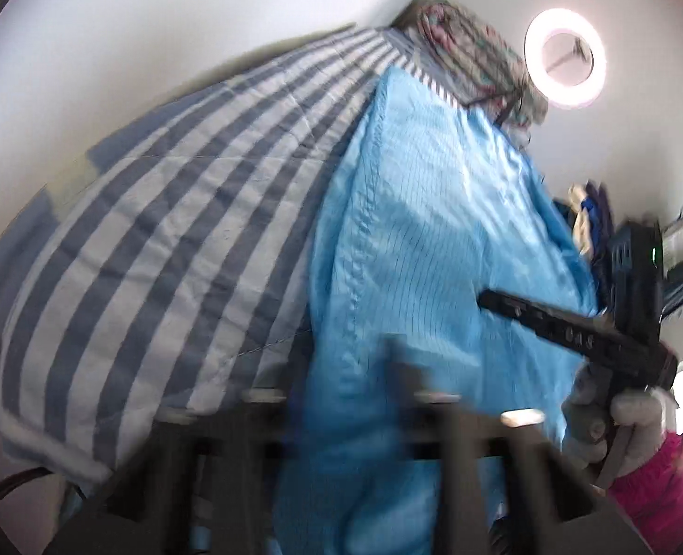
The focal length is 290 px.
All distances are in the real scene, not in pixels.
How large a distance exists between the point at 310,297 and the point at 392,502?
117mm

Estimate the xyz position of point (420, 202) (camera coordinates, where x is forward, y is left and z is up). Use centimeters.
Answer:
(22.6, -6.4, 6.1)

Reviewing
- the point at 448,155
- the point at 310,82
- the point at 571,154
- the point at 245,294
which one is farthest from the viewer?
the point at 571,154

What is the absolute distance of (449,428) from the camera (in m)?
0.065

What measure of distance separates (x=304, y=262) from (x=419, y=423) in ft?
0.309

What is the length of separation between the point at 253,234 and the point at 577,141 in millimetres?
2132

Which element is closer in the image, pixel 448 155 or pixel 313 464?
pixel 313 464

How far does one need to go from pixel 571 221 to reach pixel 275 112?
0.771m

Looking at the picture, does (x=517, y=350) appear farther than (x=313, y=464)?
Yes

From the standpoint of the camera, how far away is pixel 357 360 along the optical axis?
0.455ft

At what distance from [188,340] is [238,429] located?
47mm

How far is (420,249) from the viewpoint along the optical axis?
0.660 ft

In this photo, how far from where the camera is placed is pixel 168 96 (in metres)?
0.142

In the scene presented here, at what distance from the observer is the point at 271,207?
0.143 meters

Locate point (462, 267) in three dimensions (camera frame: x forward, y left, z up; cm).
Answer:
(22.5, -10.0, 0.8)

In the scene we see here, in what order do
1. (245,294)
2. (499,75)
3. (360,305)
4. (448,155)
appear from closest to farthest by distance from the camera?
1. (245,294)
2. (360,305)
3. (448,155)
4. (499,75)

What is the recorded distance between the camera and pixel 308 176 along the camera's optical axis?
167 mm

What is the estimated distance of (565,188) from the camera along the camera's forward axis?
155.4cm

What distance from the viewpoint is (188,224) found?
11.3 centimetres

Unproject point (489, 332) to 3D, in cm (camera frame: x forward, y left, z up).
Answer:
(22.4, -12.8, -4.8)

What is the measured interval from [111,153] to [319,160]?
5.03 inches

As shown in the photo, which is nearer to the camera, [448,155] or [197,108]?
[197,108]

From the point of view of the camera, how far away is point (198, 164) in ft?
0.410
